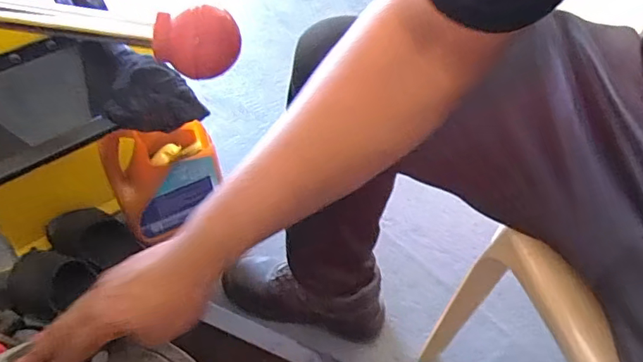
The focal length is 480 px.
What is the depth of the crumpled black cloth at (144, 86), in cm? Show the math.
Opposite edges: (82, 57), (209, 114)
True size: about 21.3 cm
Size in pixels = sqrt((209 - 82)^2 + (114 - 57)^2) = 139 px
Distance = focal length * true size / size in pixels = 480 * 21.3 / 139 = 73.6 cm
